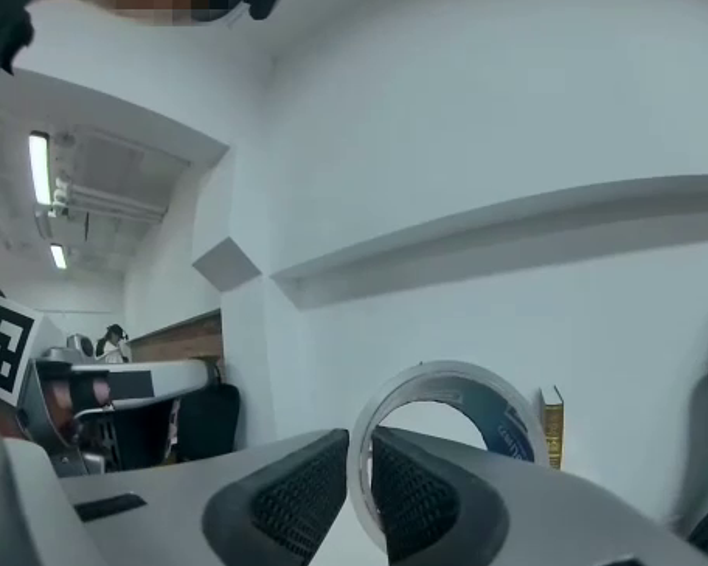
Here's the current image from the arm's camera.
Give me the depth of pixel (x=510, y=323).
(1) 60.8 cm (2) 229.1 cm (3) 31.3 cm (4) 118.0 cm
(1)
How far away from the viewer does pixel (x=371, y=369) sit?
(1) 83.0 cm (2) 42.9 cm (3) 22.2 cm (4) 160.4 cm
(1)
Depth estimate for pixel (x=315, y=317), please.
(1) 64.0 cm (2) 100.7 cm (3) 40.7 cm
(2)
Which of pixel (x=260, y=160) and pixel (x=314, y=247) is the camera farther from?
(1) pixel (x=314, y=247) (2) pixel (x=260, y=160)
(2)
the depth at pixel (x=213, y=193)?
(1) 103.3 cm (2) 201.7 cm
(1)
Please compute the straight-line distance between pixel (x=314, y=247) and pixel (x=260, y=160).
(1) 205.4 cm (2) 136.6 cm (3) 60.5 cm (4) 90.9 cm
(3)
